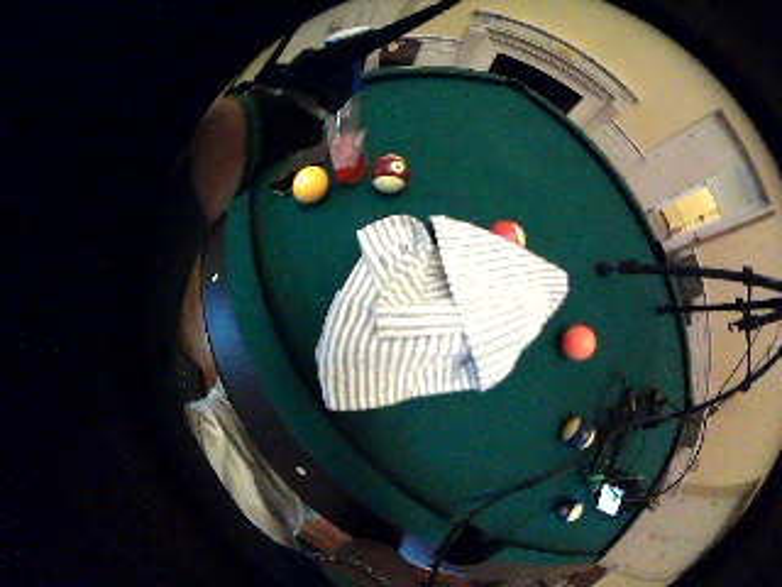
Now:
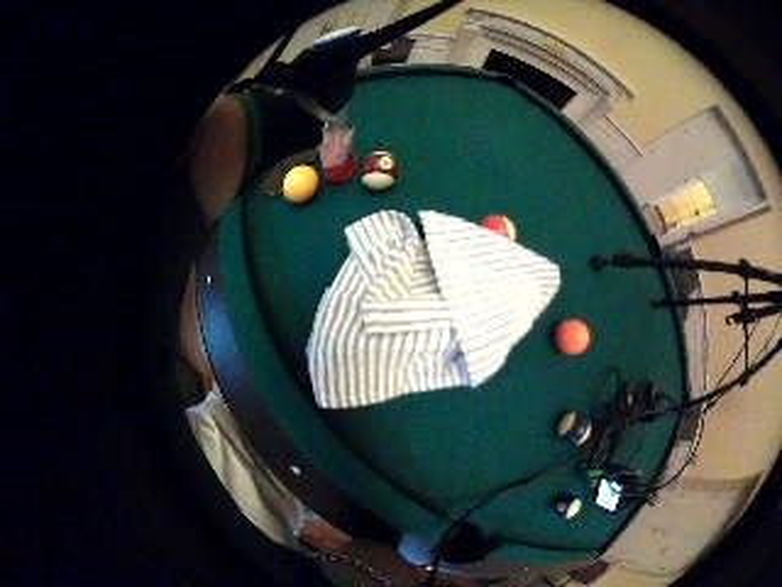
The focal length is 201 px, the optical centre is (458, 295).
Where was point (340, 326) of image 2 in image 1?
[351, 329]
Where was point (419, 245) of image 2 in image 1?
[431, 250]
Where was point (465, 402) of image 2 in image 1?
[472, 406]
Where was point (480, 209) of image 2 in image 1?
[489, 213]
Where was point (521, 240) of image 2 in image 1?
[530, 246]
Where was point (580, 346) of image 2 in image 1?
[586, 351]
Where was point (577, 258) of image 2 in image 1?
[584, 263]
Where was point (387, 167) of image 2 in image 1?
[398, 170]
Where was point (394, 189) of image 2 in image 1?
[405, 192]
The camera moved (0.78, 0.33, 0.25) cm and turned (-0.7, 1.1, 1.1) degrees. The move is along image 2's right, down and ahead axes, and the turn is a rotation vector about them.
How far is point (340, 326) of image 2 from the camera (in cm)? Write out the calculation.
In image 1: (351, 329)
Lens distortion: too large to triangulate
Estimated depth ≈ 19.8 cm
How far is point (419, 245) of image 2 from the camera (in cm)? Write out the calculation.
In image 1: (431, 250)
Lens distortion: small
Without the rotation = (431, 250) rotated by (0.7, -1.1, -1.1) degrees = (426, 248)
Shift in x = 426 - 419 = 7 px, too small to triangulate
Estimated depth ≈ 23.3 cm
